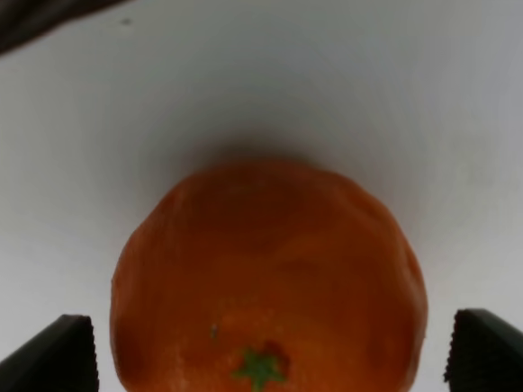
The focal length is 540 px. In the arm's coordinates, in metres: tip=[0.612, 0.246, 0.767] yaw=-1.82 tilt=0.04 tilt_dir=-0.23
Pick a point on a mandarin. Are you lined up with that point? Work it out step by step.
Mandarin: pixel (269, 288)
Where the gripper would land: (269, 331)
Gap right in the picture ~ 0.000 m
Gap up in the picture ~ 0.017 m
Picture right, in the arm's axes = (cos(yaw), sin(yaw)) = (cos(-1.82), sin(-1.82)) = (-0.247, -0.969)
Picture up, in the arm's axes = (-sin(yaw), cos(yaw)) = (0.969, -0.247)
Move = gap right * picture right + gap up * picture up = 0.000 * (-0.247, -0.969) + 0.017 * (0.969, -0.247) = (0.016, -0.004) m
New position = tip + move = (0.612, 0.246) + (0.016, -0.004) = (0.628, 0.242) m
Length of the move = sqrt(0.016**2 + (-0.004)**2) = 0.016 m
Lined up (within 0.02 m)? 0.016 < 0.02, so yes
